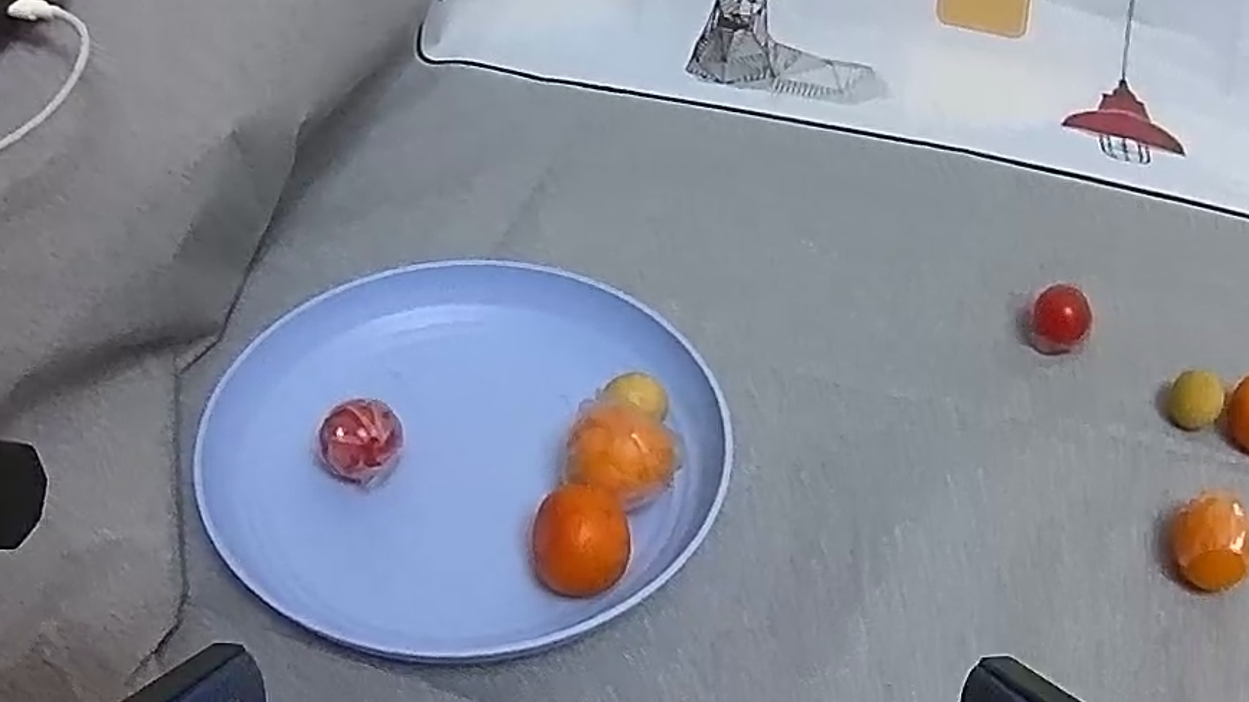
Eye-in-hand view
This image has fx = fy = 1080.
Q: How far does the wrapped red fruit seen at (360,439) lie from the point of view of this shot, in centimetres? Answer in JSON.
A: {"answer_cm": 38.7}
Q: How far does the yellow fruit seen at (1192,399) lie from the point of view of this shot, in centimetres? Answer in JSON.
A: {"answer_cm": 42.9}
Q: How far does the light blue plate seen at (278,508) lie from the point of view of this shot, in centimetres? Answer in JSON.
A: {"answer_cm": 38.9}
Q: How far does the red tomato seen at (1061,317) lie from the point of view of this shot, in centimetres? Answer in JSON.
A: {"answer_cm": 46.1}
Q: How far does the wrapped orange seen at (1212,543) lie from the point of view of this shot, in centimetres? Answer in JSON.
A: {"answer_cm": 36.2}
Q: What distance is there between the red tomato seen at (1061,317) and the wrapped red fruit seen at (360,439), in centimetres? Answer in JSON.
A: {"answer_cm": 31.0}
